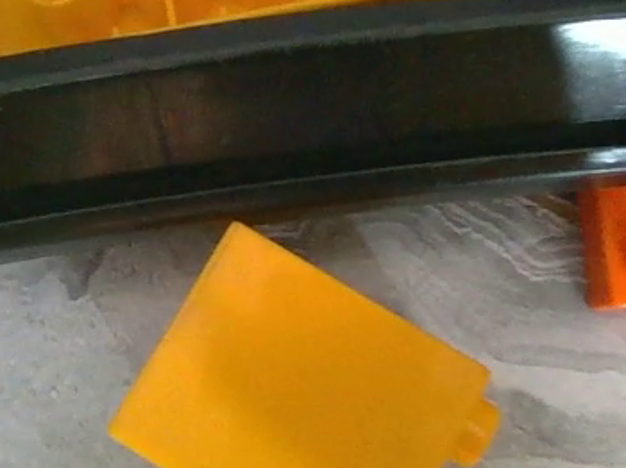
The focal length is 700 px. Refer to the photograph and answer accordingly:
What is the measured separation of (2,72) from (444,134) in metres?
0.054

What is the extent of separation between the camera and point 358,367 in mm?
88

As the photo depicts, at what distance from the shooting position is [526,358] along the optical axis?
0.391ft

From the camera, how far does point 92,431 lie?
0.117 metres

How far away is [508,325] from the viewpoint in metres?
0.120

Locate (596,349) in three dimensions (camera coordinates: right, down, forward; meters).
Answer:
(0.048, 0.020, 0.120)

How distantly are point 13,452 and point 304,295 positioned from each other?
0.064 meters

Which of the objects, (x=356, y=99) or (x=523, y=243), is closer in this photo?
(x=356, y=99)

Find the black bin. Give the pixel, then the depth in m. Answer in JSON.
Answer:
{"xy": [297, 115], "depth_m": 0.087}

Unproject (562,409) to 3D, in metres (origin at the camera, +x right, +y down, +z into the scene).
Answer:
(0.042, 0.030, 0.118)

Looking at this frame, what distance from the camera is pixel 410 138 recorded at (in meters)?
0.091

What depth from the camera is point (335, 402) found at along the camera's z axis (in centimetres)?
8.7

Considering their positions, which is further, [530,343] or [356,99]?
[530,343]

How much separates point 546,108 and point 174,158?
4.7 centimetres

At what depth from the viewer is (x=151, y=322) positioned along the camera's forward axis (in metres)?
0.120

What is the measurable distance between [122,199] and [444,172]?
0.138 feet

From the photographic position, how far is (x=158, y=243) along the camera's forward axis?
12.2 cm
